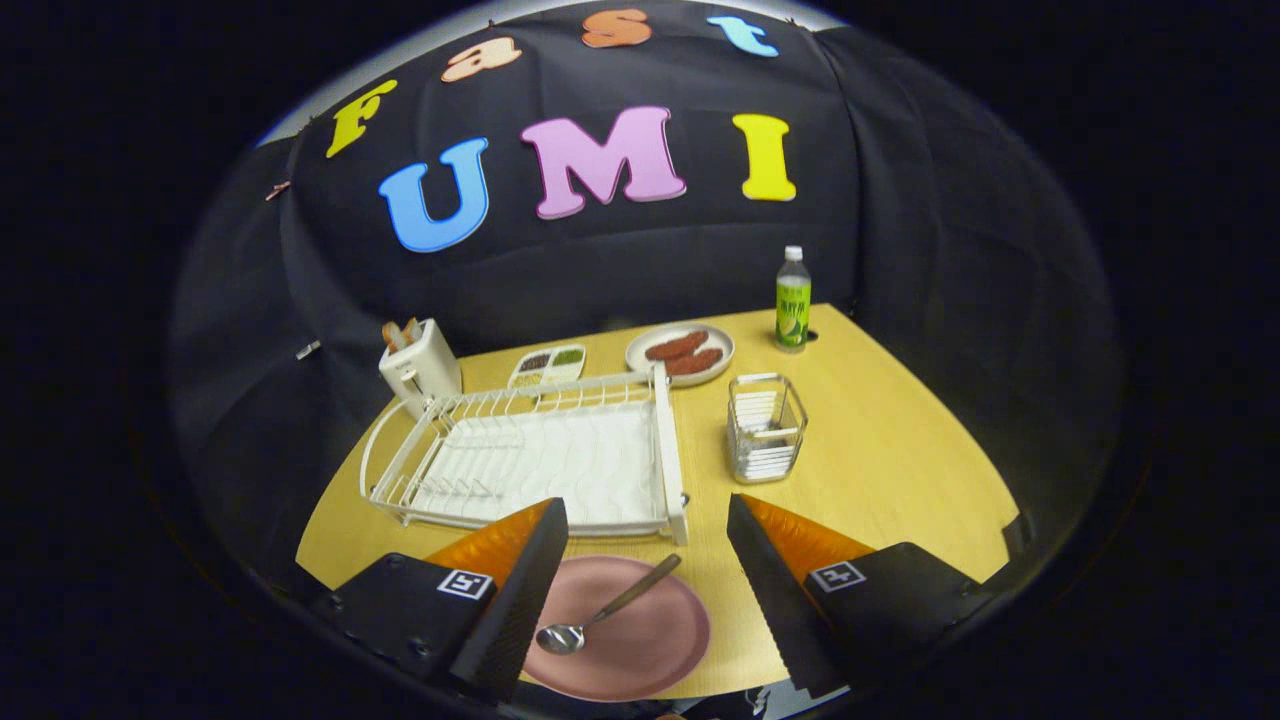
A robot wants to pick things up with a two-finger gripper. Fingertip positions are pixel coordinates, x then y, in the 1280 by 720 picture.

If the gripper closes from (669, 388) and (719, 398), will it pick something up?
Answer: No

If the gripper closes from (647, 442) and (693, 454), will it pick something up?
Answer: Yes

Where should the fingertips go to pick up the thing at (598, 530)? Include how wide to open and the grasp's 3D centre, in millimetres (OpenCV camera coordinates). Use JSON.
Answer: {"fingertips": [[651, 447], [692, 456]], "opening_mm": 47, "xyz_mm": [25, 94, 333]}

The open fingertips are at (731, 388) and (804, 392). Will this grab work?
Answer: No

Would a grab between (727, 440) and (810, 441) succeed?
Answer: Yes

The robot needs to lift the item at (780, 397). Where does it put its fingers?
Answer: [[727, 428], [807, 431]]

